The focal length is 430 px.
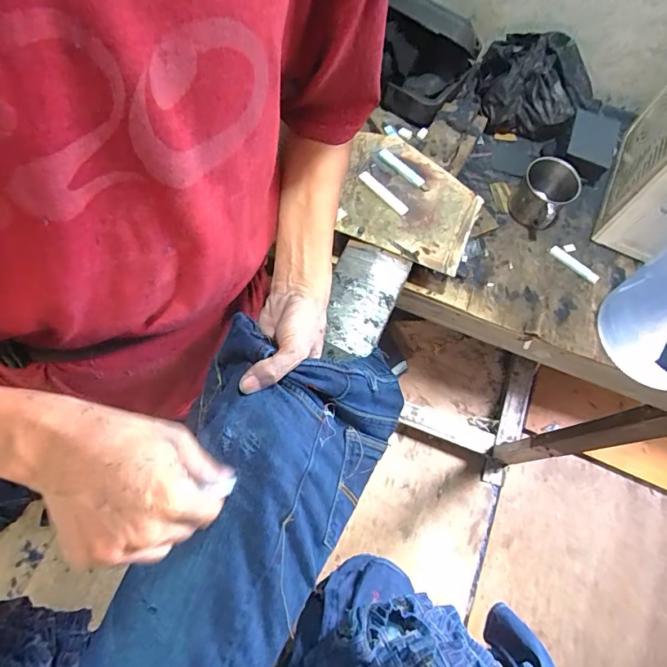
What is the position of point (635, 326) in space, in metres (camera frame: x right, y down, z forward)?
(0.410, -0.010, 0.581)

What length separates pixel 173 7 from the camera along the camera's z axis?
19.5 centimetres

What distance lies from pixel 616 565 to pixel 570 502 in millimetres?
227

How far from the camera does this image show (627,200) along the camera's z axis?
2.051ft

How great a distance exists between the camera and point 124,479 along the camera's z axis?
0.895 feet

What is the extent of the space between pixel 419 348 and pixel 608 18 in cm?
97.3

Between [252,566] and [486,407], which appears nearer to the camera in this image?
[252,566]

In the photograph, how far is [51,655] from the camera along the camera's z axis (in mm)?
706

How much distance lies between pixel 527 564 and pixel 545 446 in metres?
0.464

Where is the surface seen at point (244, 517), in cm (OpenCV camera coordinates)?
(-8.0, 16.4, 38.2)

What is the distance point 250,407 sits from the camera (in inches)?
15.07

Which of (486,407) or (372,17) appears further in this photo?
(486,407)

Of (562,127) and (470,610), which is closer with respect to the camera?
(562,127)

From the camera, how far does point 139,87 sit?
204mm

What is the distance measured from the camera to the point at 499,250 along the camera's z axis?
0.682m

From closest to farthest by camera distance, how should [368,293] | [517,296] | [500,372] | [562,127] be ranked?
[368,293] → [517,296] → [562,127] → [500,372]

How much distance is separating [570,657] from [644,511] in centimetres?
48.9

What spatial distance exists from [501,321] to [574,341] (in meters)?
0.108

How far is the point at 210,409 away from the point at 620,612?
4.893 feet

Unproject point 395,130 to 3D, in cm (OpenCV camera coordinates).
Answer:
(10.7, -35.0, 73.9)

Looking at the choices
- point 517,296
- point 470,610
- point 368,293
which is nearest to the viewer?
point 368,293

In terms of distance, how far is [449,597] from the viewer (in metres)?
1.237

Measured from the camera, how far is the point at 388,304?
0.577 meters
